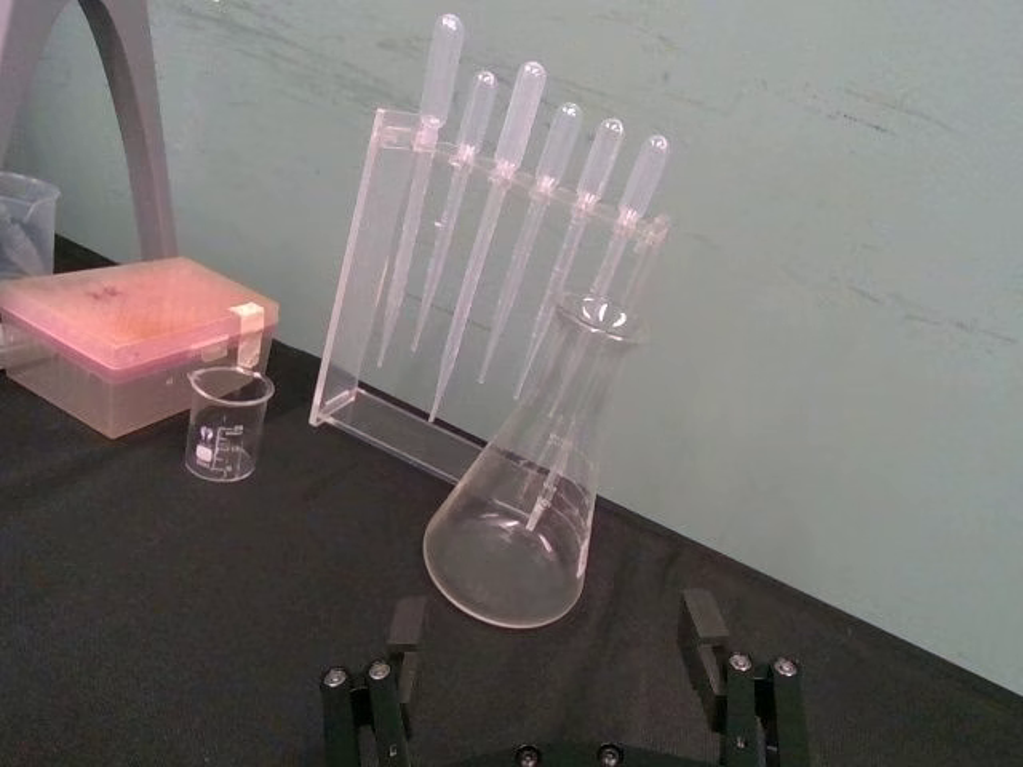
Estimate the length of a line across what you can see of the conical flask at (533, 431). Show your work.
Physical span ~ 15.7 cm
Endpoints: (489, 623), (566, 296)
Span in the image = sqrt((566 - 489)**2 + (623 - 296)**2) = 336 px
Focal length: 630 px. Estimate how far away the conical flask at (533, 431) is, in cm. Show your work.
Depth = focal length * physical span / span in the image = 630 * 15.7 / 336 = 29.4 cm
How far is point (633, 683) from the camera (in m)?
0.295
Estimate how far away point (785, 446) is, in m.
0.628
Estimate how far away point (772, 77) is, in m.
0.529
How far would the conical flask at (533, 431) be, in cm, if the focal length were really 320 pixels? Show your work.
Depth = focal length * physical span / span in the image = 320 * 15.7 / 336 = 15.0 cm
